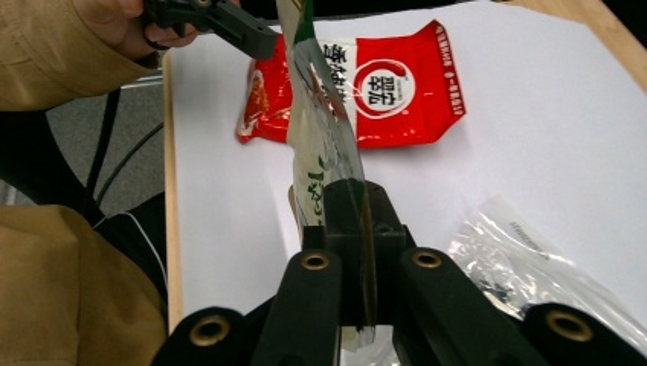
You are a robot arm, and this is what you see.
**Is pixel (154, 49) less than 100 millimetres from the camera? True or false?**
false

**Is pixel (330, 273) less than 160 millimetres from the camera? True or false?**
true

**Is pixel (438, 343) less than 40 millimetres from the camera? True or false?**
false

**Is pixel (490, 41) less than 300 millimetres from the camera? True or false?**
false

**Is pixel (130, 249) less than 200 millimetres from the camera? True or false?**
false

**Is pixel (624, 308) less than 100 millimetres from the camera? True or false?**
false

